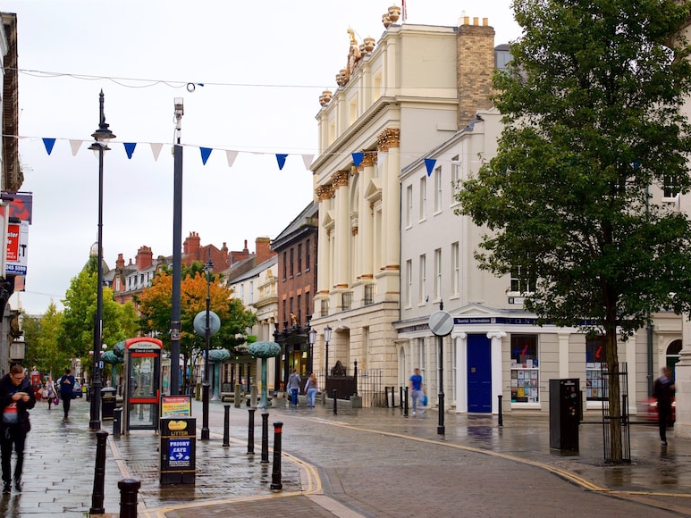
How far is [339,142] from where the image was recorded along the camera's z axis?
59581 mm

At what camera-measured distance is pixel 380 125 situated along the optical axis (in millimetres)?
52133

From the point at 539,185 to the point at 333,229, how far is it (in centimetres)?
4277

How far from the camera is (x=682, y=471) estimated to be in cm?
1753

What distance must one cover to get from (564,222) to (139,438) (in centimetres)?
1216

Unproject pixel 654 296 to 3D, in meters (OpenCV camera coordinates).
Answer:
(5.39, 0.65, 18.49)

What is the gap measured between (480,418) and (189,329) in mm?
42216

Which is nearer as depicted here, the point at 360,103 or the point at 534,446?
the point at 534,446

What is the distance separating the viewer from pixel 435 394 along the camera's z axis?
145ft

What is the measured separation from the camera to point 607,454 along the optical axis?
19425 millimetres

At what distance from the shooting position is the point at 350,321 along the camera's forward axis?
56318 millimetres

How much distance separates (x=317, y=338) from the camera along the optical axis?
62669 millimetres

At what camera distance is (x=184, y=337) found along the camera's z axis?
75.0 meters

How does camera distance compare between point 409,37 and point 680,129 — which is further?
point 409,37

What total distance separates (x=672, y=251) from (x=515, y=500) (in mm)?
6890

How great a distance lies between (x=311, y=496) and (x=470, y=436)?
42.8ft

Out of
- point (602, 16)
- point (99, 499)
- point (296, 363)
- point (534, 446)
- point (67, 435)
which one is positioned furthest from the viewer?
point (296, 363)

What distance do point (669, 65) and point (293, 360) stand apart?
5390 centimetres

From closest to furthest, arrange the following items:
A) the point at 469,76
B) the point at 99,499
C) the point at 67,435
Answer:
the point at 99,499
the point at 67,435
the point at 469,76

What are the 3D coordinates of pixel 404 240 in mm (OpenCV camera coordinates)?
(2761, -858, 49830)

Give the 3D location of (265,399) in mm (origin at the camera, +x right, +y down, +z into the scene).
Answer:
(-3488, 6107, 46328)

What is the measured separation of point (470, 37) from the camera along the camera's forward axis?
167 feet

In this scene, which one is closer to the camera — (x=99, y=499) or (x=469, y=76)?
(x=99, y=499)
